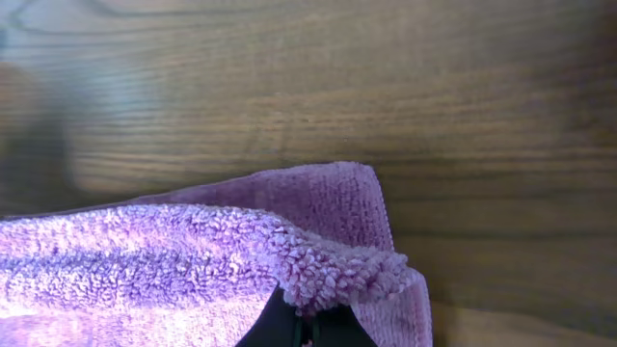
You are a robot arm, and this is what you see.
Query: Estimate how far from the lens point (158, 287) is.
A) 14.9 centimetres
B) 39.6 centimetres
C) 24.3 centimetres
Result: A
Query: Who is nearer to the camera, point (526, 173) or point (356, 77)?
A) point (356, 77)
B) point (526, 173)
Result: B
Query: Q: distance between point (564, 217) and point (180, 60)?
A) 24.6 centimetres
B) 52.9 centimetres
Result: A
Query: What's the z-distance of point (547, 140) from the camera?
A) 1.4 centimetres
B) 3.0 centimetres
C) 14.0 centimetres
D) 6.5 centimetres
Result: C
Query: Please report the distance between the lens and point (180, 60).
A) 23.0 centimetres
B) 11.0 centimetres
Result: A
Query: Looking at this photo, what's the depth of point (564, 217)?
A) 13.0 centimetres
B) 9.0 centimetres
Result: A
